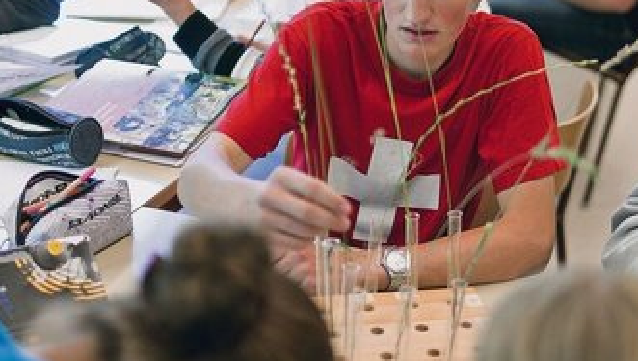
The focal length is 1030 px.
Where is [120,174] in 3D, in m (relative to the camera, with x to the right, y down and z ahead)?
(-0.36, -0.01, 1.88)

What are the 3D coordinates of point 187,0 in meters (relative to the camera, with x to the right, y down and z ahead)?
(-0.29, -0.40, 2.28)

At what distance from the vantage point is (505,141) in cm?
173

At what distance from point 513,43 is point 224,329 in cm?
117

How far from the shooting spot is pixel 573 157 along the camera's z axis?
0.99 metres

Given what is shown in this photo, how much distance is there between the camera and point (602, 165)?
3.78 meters

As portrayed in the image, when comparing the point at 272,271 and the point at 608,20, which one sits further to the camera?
the point at 608,20

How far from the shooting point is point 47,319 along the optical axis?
2.69ft

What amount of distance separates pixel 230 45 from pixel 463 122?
66 cm

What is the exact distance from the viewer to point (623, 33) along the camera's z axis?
3611mm

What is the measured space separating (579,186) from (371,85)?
6.75 ft

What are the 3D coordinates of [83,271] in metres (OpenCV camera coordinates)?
(-0.33, 0.13, 1.47)

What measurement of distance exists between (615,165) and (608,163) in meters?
0.03

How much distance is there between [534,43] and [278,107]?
0.46 m

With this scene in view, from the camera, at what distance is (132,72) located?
2.26m

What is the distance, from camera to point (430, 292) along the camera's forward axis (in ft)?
4.66

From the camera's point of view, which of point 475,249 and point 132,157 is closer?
point 475,249

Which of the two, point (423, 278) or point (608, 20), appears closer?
point (423, 278)

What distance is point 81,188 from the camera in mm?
1637

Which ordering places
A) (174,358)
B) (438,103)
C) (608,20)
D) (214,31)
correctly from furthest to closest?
(608,20), (214,31), (438,103), (174,358)

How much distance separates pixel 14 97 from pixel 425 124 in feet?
3.02

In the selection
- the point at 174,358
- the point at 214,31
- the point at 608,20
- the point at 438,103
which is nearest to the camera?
the point at 174,358

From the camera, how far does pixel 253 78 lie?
1.81m
